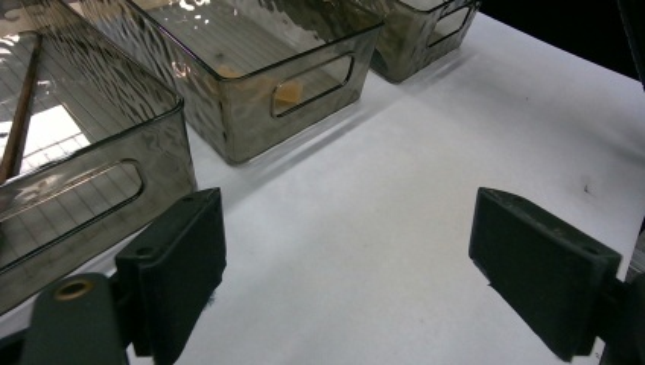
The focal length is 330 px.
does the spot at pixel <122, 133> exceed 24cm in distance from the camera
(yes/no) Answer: No
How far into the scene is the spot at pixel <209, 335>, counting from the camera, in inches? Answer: It's roughly 6.9in from the lens.
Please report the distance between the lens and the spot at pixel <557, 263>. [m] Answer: The spot at pixel <557, 263> sits about 0.068m away.
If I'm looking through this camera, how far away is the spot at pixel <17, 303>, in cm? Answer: 16.5cm.
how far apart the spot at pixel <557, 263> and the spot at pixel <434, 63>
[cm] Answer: Somewhere around 36.3cm.
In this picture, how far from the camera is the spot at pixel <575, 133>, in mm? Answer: I'd estimate 340mm.
